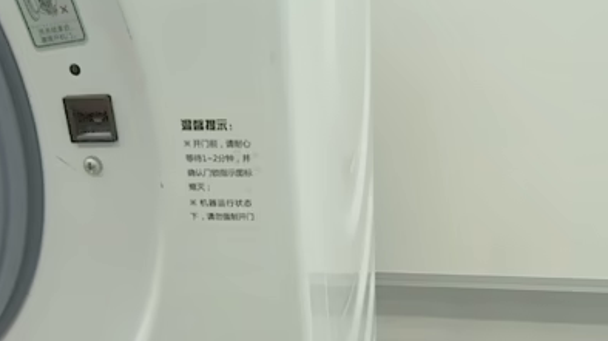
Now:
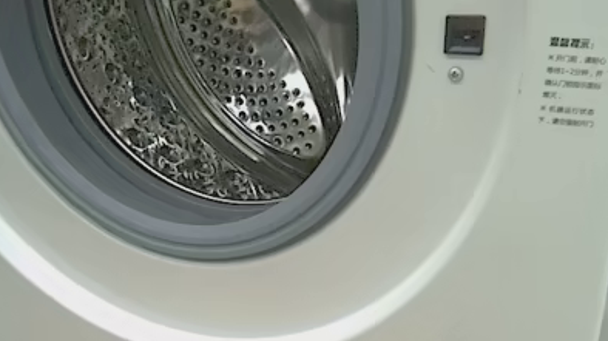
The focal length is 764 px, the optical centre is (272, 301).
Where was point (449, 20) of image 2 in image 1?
[69, 103]
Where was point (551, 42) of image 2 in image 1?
[184, 126]
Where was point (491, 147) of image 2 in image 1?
[154, 246]
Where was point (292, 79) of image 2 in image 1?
hidden
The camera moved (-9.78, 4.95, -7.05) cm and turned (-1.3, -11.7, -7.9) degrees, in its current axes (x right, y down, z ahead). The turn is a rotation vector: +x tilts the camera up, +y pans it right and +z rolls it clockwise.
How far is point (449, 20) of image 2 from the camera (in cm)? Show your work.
Same point in image 1: (69, 103)
Lens distortion: small
Corrected for the turn = (69, 103) rotated by (1.3, 11.7, 7.9) degrees = (258, 75)
Shift in x = 258 - 449 = -191 px
Pixels from centre = 258 - 272 = -14 px
Depth = (focal length * move right - pixels from centre * move ahead) / shift = (764 * (-9.78) - (-14) * (-7.05)) / (-191) = (-7471.92 - 98.7) / (-191) = -7570.62 / (-191) = 39.6 cm
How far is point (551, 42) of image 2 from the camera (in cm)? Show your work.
Same point in image 1: (184, 126)
Lens distortion: small
Corrected for the turn = (184, 126) rotated by (1.3, 11.7, 7.9) degrees = (366, 108)
Shift in x = 366 - 551 = -185 px
Pixels from centre = 366 - 272 = 94 px
Depth = (focal length * move right - pixels from centre * move ahead) / shift = (764 * (-9.78) - 94 * (-7.05)) / (-185) = (-7471.92 - (-662.7)) / (-185) = -6809.22 / (-185) = 36.8 cm
